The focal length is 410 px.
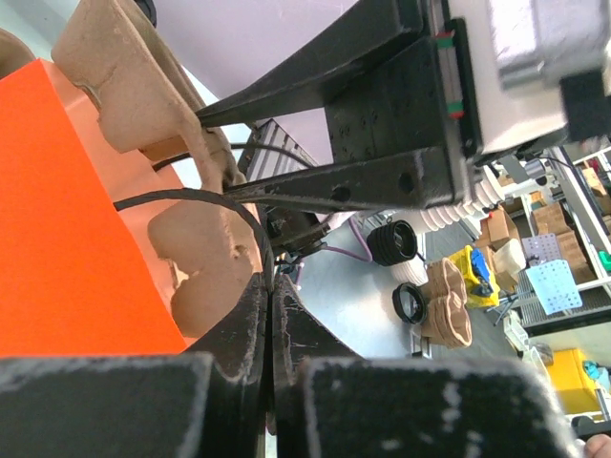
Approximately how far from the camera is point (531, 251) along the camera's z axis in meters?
3.895

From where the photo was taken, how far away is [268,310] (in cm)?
10.5

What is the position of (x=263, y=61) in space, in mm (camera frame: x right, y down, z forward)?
(-78, -310, 753)

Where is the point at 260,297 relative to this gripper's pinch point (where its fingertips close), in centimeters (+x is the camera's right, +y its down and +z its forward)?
(0.0, 0.0, -3.6)

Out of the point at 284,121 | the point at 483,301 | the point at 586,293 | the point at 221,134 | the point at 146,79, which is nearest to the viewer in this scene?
the point at 146,79

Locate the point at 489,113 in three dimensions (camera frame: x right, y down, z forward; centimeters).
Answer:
(6.4, -4.0, 14.8)

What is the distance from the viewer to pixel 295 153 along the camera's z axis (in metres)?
0.854

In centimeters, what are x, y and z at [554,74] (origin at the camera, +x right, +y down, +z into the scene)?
(5.9, -3.7, 10.1)

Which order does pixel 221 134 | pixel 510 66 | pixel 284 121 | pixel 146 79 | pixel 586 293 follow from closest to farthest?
pixel 510 66
pixel 146 79
pixel 221 134
pixel 284 121
pixel 586 293

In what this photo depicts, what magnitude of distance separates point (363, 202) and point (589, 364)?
466.1 cm

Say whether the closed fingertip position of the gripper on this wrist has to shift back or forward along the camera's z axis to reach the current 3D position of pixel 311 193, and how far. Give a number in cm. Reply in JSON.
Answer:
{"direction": "forward", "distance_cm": 3.6}

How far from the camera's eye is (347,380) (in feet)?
0.105

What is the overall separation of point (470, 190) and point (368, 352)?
0.669 metres

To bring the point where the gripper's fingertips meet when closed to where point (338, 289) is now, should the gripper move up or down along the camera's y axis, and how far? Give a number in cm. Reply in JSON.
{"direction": "down", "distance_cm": 9.7}

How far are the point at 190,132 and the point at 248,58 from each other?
63.1 centimetres

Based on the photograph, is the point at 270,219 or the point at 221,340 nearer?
the point at 221,340

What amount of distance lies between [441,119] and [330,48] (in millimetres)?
55

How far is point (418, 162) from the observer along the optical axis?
14.9cm

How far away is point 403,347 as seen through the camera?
0.878 meters

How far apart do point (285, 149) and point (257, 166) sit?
0.114m

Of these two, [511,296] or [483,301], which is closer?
[483,301]

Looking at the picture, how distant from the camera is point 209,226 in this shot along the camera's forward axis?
0.642 feet

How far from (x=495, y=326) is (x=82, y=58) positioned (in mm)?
4026

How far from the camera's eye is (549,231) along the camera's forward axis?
402.4 centimetres

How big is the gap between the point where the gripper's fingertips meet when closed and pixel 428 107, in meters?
0.086

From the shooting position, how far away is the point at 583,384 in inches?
141.16
